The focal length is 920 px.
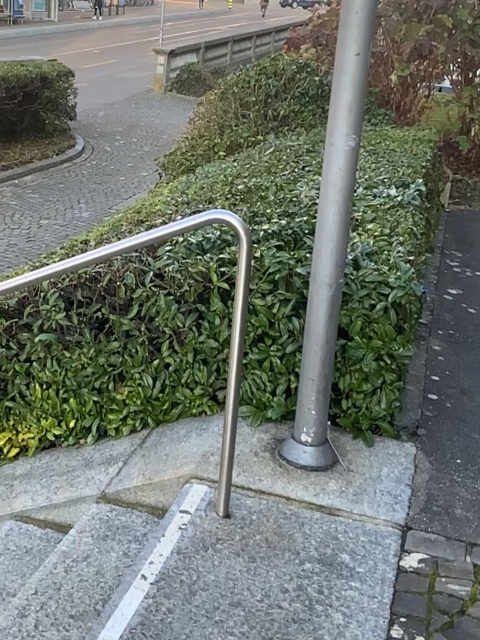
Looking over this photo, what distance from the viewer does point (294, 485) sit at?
320 centimetres

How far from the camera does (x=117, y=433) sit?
386 cm

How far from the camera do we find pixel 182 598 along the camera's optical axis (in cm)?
256

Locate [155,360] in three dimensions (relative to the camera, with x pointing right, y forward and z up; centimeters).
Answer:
(-35, 384, -17)

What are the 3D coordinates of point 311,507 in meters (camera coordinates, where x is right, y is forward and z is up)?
(0.23, 3.08, -0.60)

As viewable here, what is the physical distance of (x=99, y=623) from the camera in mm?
2548

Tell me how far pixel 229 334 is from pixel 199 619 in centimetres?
77

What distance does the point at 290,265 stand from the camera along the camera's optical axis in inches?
164

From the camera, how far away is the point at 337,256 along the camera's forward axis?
126 inches

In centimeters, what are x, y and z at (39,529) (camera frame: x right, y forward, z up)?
(-70, 324, -72)

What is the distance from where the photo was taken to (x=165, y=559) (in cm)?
270

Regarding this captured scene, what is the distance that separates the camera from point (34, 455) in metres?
3.91

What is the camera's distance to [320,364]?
327cm
